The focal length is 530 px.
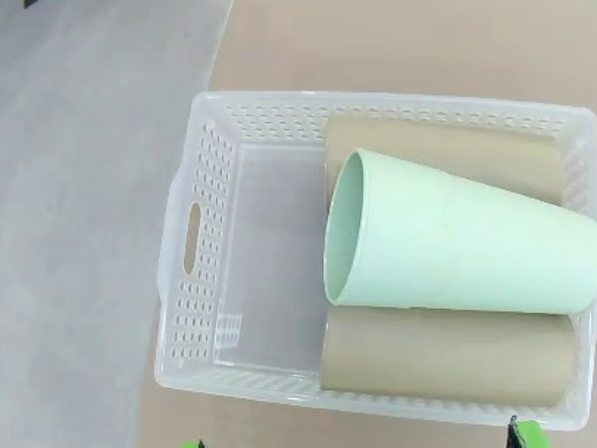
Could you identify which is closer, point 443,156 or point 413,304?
point 413,304

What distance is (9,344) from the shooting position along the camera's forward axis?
4.724 feet

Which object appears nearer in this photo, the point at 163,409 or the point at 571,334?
the point at 571,334

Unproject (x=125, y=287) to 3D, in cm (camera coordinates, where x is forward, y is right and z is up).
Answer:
(139.5, -47.2, -16.4)

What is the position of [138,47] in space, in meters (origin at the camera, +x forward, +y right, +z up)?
(1.578, -0.504, 0.561)

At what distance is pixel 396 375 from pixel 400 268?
0.08m

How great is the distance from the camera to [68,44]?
1656 mm

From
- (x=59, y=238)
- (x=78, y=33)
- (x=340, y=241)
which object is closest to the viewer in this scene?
(x=340, y=241)

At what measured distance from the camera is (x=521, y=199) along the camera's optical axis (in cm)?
28.7

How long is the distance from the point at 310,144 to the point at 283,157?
0.03 meters

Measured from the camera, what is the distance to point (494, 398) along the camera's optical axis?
1.009 feet

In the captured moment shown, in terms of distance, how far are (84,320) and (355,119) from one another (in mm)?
1273

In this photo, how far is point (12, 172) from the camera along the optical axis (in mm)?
1582

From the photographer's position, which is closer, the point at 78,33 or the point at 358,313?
the point at 358,313

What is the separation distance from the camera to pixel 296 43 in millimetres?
461

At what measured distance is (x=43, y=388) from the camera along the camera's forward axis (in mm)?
1383

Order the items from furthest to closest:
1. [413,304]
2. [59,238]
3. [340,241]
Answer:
[59,238] → [340,241] → [413,304]

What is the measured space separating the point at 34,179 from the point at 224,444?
4.691 feet

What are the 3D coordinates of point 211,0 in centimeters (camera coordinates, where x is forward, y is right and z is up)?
(155.5, -27.8, 69.8)

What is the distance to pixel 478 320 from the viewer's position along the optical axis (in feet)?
1.00

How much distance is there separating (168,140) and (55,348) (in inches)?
26.70

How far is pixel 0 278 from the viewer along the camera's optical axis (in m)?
1.50

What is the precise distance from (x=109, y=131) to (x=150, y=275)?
0.47 m
